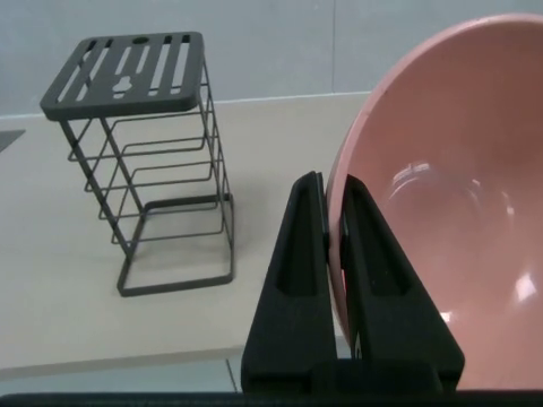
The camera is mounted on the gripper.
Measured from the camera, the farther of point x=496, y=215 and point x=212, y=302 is point x=212, y=302.
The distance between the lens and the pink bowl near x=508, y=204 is 0.154 m.
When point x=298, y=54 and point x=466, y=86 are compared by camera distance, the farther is point x=298, y=54.
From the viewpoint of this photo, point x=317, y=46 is 0.769 m away.
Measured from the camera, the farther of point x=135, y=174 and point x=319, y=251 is point x=135, y=174.
